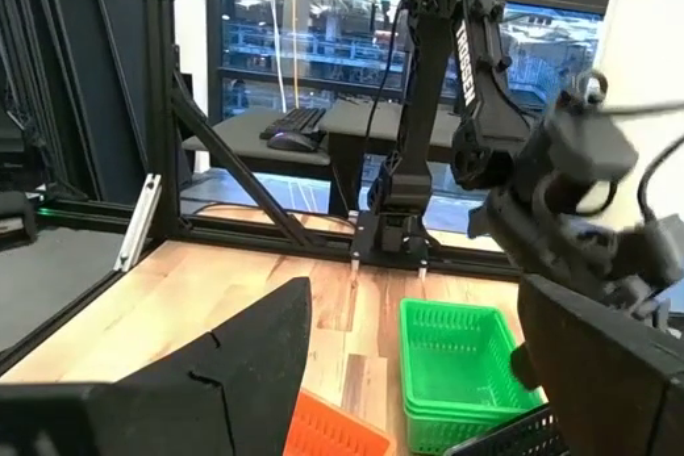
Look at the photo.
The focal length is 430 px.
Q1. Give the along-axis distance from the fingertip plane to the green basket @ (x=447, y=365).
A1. 282 mm.

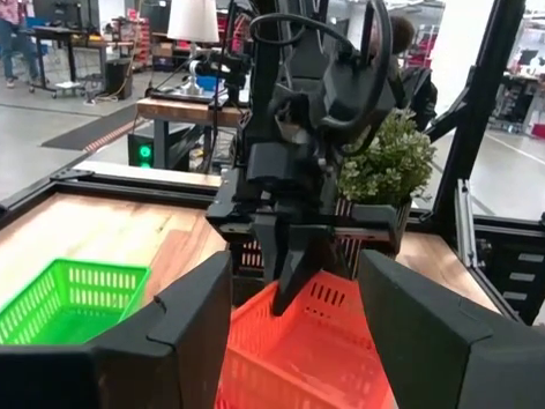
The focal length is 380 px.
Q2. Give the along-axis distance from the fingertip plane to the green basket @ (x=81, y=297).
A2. 263 mm.

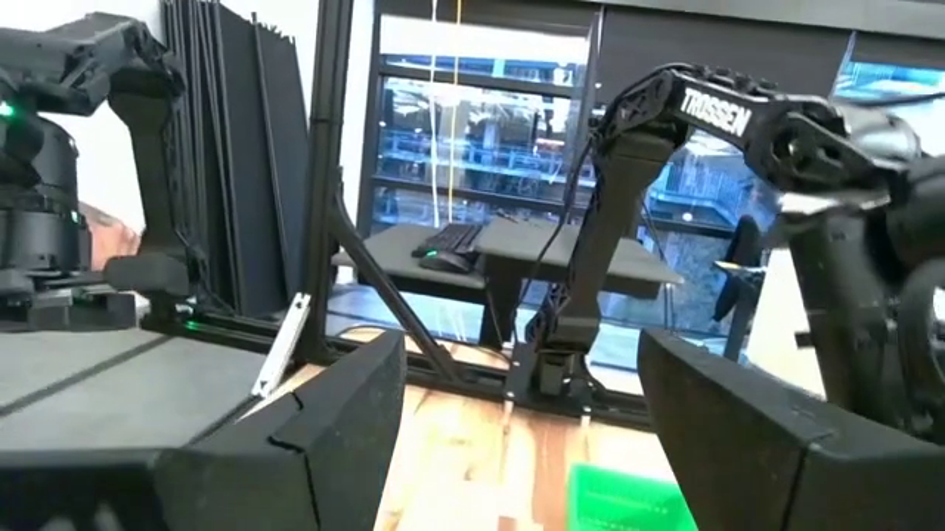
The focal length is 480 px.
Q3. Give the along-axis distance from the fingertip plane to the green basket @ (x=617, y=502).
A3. 244 mm.

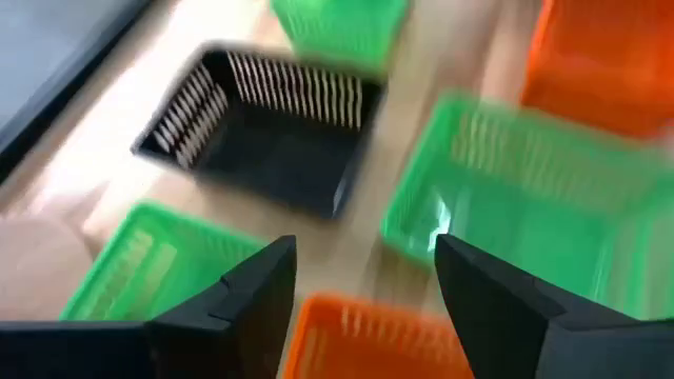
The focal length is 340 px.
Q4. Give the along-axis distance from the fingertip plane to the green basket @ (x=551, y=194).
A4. 142 mm.

